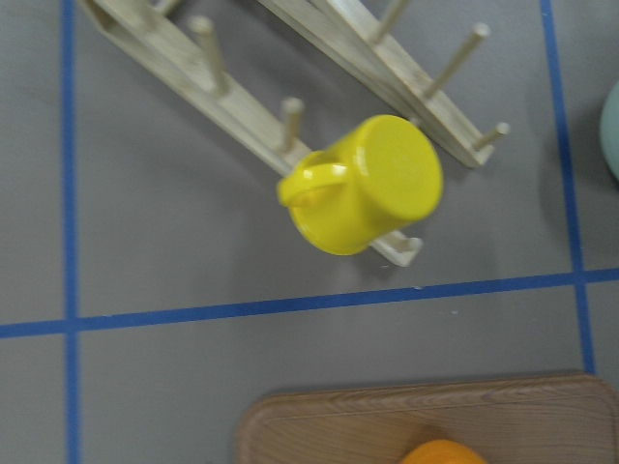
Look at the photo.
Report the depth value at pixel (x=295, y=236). roughly 33.0 centimetres
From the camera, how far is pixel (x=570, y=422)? roughly 32.2 centimetres
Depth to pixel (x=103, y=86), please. roughly 32.7 centimetres
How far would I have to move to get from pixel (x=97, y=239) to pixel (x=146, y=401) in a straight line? roughly 11.9 centimetres
